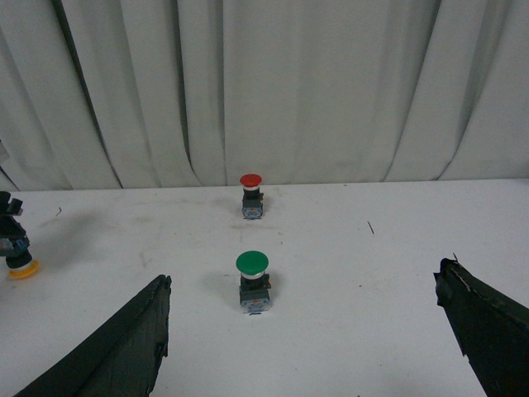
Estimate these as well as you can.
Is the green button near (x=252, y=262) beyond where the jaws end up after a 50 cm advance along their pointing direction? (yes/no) No.
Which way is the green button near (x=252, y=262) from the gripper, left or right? left
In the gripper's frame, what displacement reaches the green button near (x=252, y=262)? Left by 2.3 cm / down by 17.9 cm / forward by 21.7 cm.
